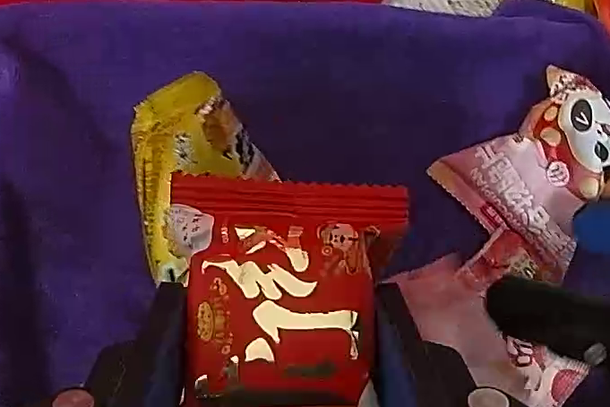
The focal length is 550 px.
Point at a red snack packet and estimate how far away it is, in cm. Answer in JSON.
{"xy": [279, 403], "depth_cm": 10.1}
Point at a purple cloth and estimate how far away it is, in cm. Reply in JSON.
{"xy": [339, 91], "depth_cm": 24.8}
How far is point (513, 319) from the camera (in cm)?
13.6
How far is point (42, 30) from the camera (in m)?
0.195
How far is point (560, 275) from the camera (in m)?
0.220
